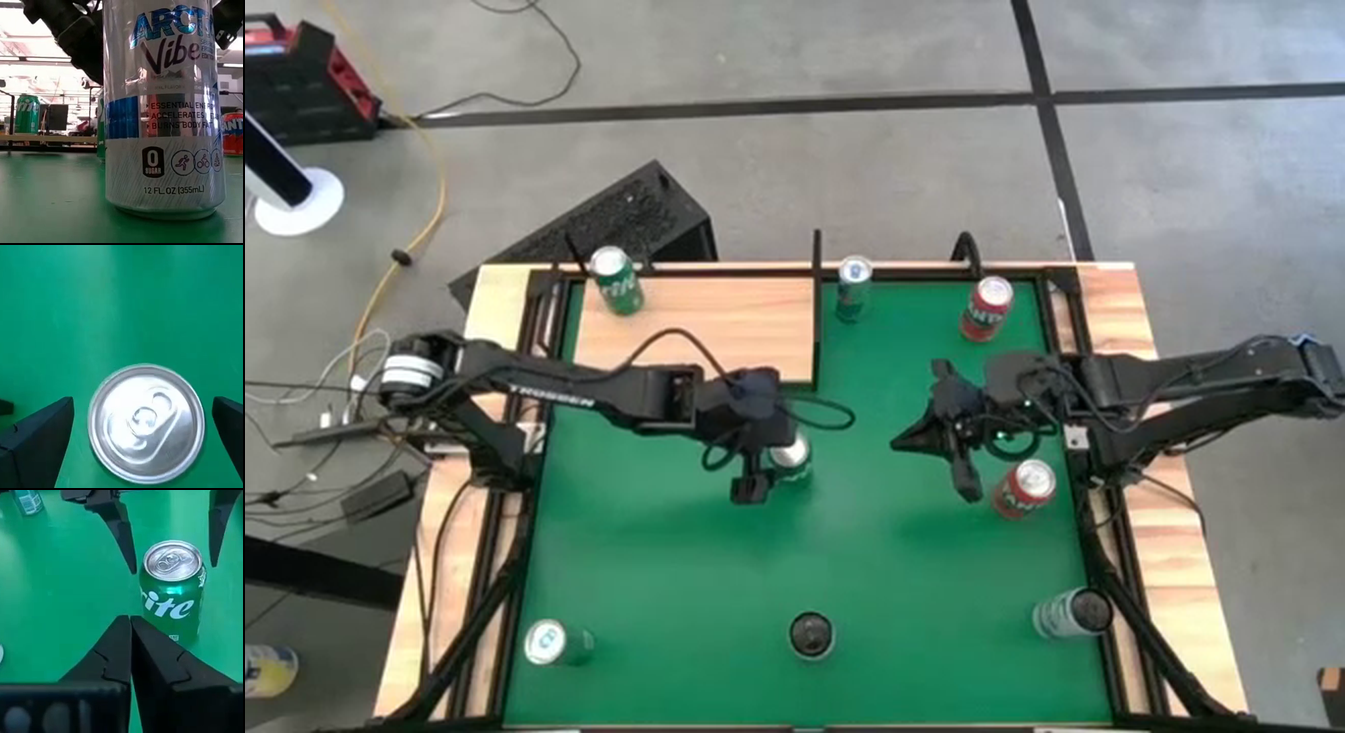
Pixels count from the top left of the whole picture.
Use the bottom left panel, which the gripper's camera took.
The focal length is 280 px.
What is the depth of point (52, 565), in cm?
47.6
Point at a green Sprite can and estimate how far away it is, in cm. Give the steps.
Pixel: (173, 591)
Edges: (140, 587), (200, 596)
Apparent size = √((200 - 140)² + (596 - 587)²) = 61 px
Actual size ≈ 5.7 cm
Depth = focal length · actual size / apparent size = 280 · 5.7 / 61 = 26.2 cm
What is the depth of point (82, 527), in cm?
52.9
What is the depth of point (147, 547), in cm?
46.2
